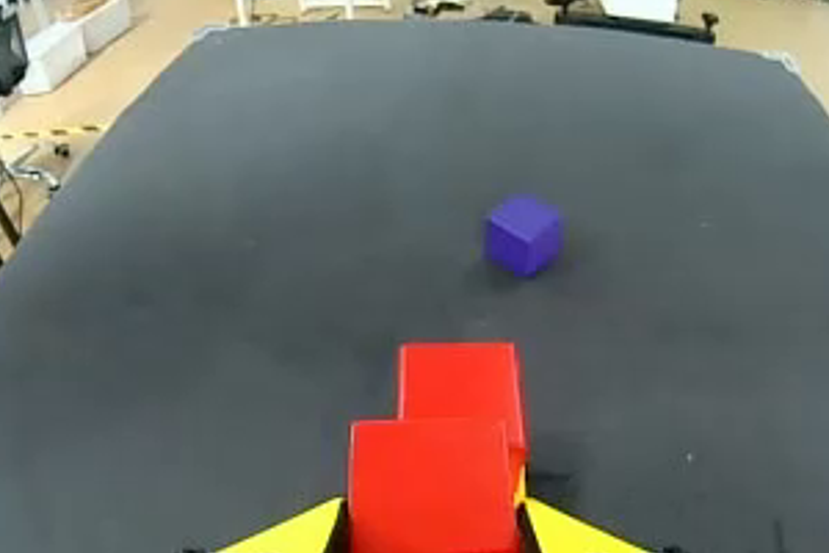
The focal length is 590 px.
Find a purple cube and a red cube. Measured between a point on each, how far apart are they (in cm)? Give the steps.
Purple cube: pixel (526, 230), depth ≈ 31.2 cm
Red cube: pixel (432, 507), depth ≈ 10.1 cm
Difference in the image plane ≈ 8.5 cm
Depth difference = 31.2 - 10.1 = 21.1 cm
Straight-line distance = sqrt(difference in the image plane^2 + depth difference^2) = sqrt(8.5^2 + 21.1^2) = 22.7 cm
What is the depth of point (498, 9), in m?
2.55
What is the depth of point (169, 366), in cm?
28.5
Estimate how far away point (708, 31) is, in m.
1.85
